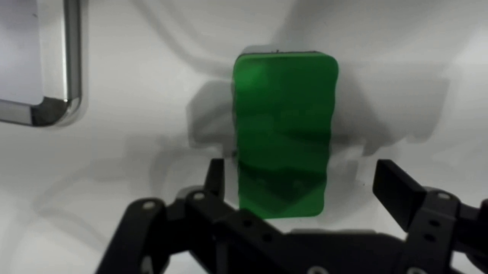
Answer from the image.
- Could you tell me whether the green duster would fit into a gap 13 centimeters wide?
- Yes.
- From the camera, how far is the green duster? No need to be exact.
- Approx. 16 centimeters.
